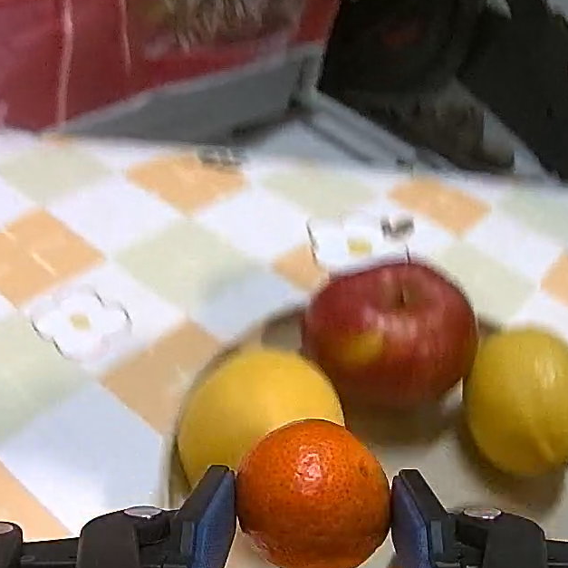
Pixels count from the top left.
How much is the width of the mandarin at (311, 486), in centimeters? 3.5 cm.
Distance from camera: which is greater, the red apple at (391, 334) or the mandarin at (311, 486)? The red apple.
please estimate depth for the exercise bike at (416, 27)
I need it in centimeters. 121.2 cm.
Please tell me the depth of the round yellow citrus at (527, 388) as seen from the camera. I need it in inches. 9.7 in.
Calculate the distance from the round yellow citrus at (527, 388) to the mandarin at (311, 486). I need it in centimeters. 13.7 cm.
